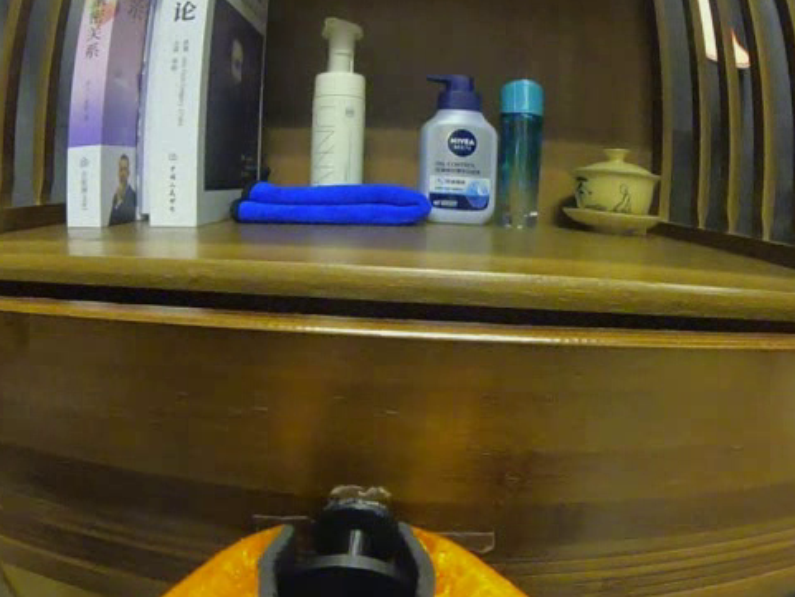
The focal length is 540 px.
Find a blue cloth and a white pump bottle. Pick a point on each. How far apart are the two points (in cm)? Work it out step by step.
Blue cloth: pixel (342, 202), depth ≈ 37.3 cm
White pump bottle: pixel (342, 86), depth ≈ 40.3 cm
Difference across the image ≈ 12.3 cm
Depth difference = 40.3 - 37.3 = 3.0 cm
Distance = sqrt(difference across the image^2 + depth difference^2) = sqrt(12.3^2 + 3.0^2) = 12.7 cm
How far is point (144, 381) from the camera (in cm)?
15.8
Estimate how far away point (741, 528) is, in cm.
15.8
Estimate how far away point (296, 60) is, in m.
0.490
